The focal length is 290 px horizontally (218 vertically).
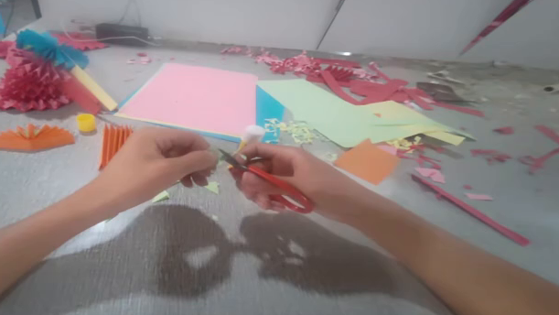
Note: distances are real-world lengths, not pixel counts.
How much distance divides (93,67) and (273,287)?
2.041ft

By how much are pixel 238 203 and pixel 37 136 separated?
29.2 centimetres

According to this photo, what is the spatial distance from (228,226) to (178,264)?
0.244ft

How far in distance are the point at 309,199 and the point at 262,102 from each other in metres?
0.384

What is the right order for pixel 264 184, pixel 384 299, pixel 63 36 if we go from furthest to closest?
pixel 63 36
pixel 384 299
pixel 264 184

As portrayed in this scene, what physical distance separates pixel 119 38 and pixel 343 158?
681 millimetres

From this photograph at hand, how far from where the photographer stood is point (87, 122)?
36.1cm

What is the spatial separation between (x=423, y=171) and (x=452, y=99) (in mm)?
427

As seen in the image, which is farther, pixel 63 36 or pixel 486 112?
pixel 486 112

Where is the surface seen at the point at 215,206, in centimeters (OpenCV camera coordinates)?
(-7.3, 7.6, 33.4)

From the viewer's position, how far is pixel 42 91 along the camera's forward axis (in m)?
0.374

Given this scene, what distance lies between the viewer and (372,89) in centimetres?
78.6

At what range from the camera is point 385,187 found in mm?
467

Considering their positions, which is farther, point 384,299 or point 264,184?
point 384,299

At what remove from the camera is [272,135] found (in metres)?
0.491

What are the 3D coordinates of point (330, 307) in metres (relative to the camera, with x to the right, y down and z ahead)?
(0.039, 0.171, 0.288)

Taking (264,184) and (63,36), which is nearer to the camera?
(264,184)

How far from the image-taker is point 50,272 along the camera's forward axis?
0.711ft

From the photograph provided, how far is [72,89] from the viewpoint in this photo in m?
0.389

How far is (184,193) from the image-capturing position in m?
0.335

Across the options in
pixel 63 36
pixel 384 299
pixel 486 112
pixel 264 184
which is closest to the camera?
pixel 264 184

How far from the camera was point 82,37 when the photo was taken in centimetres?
66.0

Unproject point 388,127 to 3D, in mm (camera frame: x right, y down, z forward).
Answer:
(182, -72, 593)
